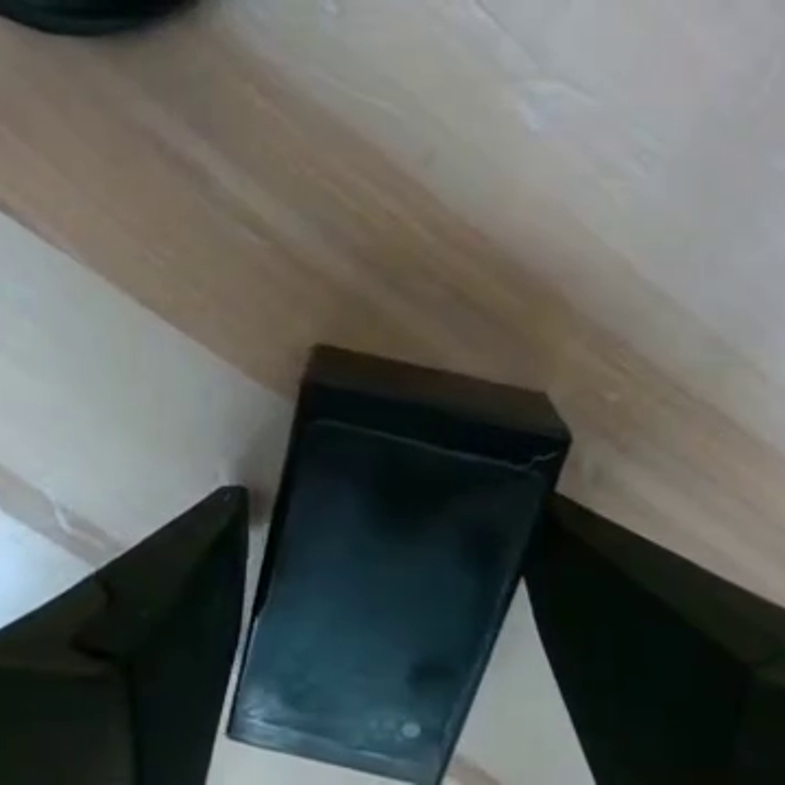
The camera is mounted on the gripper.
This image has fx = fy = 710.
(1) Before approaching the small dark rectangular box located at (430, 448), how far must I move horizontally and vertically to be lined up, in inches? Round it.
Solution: Right by 0 inches, up by 1 inch
